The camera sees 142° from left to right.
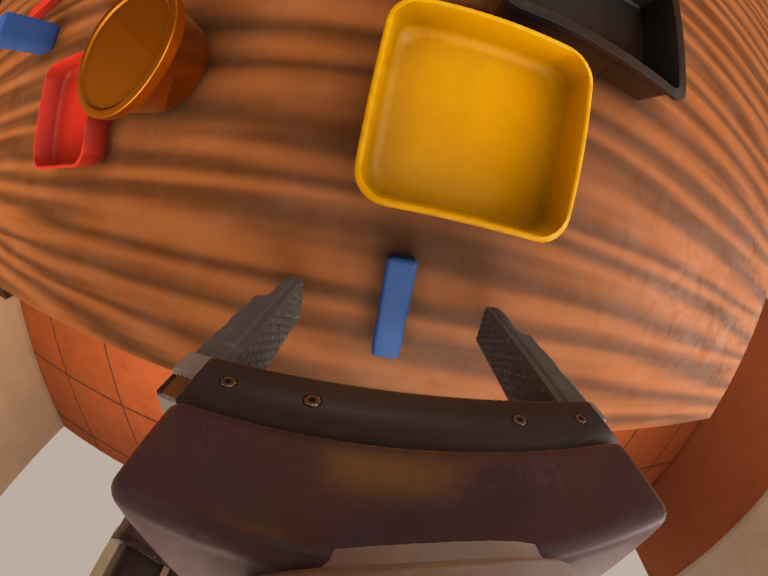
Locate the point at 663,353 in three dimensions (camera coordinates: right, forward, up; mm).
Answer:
(276, 214, -65)

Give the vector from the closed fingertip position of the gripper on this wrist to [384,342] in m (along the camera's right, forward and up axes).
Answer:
(-0.005, 0.006, -0.020)

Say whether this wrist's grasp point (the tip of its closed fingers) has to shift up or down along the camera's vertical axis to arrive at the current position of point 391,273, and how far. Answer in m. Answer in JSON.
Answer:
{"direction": "up", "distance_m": 0.022}

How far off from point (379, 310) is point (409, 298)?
19 mm

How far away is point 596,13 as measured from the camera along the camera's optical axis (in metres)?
0.12

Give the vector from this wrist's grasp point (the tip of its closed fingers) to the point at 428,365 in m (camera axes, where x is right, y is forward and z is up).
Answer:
(0.026, 0.029, -0.041)

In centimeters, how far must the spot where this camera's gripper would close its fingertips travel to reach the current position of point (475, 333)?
6.3

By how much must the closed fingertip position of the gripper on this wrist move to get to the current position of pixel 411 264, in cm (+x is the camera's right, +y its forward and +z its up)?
(1.0, -1.1, 2.7)

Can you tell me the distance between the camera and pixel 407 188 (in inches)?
5.69

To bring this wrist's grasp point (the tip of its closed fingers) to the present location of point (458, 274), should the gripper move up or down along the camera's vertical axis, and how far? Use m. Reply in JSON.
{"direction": "up", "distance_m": 0.022}

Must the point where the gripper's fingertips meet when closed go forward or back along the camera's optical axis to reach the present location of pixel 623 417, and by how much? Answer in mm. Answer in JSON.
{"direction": "forward", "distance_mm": 54}

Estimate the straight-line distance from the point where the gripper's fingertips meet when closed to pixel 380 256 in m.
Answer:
0.03

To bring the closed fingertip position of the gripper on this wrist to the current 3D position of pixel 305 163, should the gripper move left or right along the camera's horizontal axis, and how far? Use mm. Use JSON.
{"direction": "left", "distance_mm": 52}

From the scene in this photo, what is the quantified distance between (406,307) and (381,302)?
0.049 ft

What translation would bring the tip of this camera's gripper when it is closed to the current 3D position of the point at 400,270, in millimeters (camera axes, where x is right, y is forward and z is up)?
(4, -10, 24)

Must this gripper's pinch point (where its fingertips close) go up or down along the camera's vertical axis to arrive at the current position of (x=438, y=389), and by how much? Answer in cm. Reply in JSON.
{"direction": "down", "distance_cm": 6.2}

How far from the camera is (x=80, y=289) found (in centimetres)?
20.1

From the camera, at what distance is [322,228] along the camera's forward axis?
0.18m

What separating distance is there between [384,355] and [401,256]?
6.4 centimetres

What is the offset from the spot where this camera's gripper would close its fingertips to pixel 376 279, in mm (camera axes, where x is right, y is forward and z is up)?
(-10, 9, 19)
